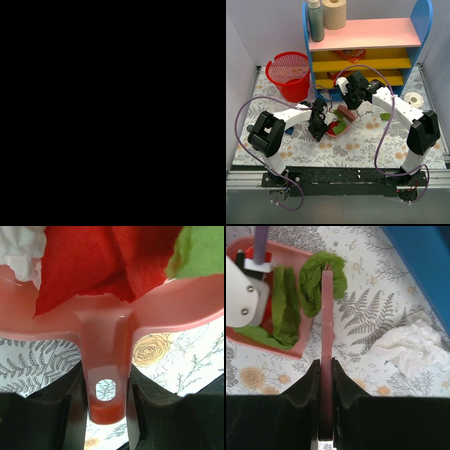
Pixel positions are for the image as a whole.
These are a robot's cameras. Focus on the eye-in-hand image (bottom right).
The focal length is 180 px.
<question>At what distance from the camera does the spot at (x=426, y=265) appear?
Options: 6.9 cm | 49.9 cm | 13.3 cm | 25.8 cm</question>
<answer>25.8 cm</answer>
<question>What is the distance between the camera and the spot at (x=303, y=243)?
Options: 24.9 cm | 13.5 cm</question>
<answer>24.9 cm</answer>
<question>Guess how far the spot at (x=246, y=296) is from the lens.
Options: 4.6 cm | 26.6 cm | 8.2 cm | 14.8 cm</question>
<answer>14.8 cm</answer>
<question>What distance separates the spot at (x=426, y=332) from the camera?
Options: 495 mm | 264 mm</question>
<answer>264 mm</answer>
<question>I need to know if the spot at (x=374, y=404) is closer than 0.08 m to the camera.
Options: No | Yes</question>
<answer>Yes</answer>
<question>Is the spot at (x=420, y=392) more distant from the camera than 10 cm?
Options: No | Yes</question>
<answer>Yes</answer>
